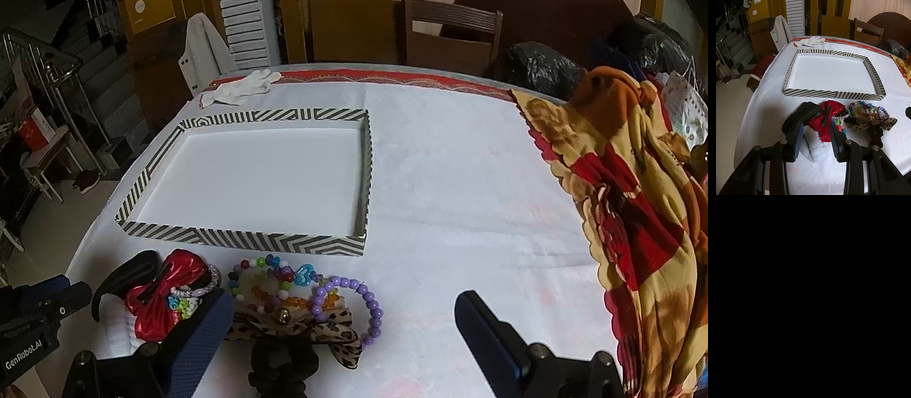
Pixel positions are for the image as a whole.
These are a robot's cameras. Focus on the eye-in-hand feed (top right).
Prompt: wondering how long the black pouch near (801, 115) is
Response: Approximately 10.2 centimeters.

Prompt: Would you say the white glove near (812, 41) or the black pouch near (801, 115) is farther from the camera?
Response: The white glove, by depth.

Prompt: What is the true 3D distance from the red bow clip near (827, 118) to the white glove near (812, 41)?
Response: About 47.4 centimeters.

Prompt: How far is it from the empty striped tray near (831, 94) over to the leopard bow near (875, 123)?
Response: That's roughly 15.1 centimeters.

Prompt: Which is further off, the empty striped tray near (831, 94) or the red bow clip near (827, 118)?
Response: The empty striped tray.

